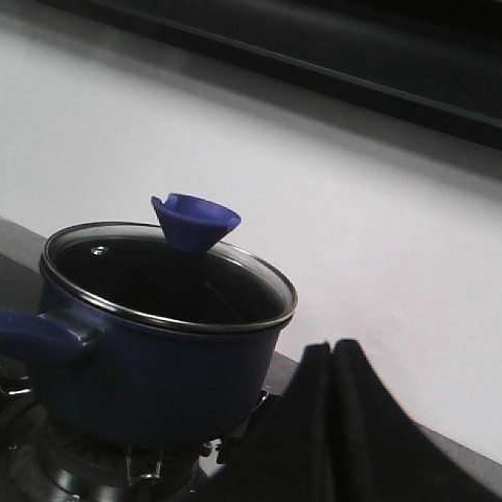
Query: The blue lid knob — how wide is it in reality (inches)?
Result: Around 1.9 inches across.
